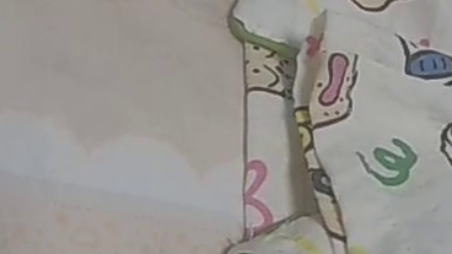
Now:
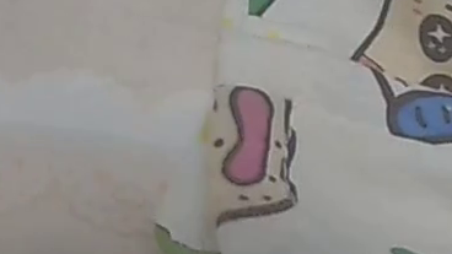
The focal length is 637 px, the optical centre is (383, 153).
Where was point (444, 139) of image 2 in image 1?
out of view
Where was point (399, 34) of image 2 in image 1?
out of view
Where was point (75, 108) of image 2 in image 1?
out of view
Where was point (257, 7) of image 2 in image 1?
out of view
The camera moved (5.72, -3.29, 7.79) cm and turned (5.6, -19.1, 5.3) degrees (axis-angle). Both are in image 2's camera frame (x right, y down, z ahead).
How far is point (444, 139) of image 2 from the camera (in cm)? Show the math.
Match in image 1: out of view, so can't triangulate
Depth: about 11.2 cm
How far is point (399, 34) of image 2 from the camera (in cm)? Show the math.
Match in image 1: out of view, so can't triangulate
Depth: about 14.2 cm
